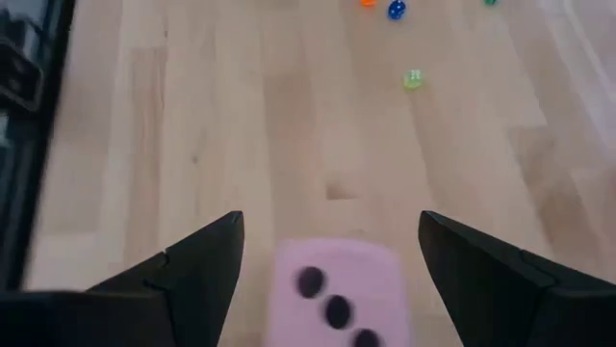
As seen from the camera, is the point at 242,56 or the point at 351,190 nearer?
the point at 351,190

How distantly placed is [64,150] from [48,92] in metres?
0.07

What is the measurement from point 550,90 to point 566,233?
0.499 ft

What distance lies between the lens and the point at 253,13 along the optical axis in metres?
0.33

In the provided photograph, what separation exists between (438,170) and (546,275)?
0.23 metres

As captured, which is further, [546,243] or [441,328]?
[546,243]

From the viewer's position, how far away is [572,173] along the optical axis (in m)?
0.29

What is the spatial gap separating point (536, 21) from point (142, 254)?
0.47 metres

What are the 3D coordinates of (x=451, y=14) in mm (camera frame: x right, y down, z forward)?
(164, -178, 352)

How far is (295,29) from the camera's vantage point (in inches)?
12.90

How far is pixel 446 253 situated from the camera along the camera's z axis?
0.09m

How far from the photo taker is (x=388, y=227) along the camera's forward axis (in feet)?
0.85

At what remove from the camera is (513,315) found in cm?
6.6

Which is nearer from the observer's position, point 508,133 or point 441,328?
point 441,328

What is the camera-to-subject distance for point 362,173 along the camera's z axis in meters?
0.28

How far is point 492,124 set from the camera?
30.5 centimetres

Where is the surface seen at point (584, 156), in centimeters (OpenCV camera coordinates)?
(26.8, -1.5, 30.0)

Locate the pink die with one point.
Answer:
[337, 293]
